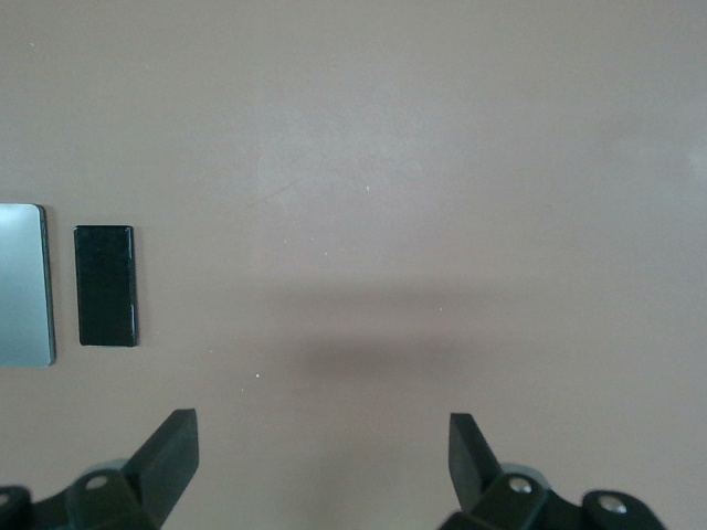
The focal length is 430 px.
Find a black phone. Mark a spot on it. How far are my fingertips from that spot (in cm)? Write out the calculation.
Where the fingertips would meet: pixel (328, 422), depth ≈ 16.4 cm
Black phone: pixel (104, 248), depth ≈ 53.8 cm
Ahead = object depth - fingertip depth = 53.8 - 16.4 = 37.4 cm
Right of the fingertips ≈ -30.8 cm
Down from the fingertips ≈ -8.2 cm
Distance = sqrt(ahead^2 + right^2 + down^2) = sqrt(37.4^2 + (-30.8)^2 + (-8.2)^2) = 49.1 cm
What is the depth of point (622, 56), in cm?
51.7
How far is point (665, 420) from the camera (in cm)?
57.2
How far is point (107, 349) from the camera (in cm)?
56.0
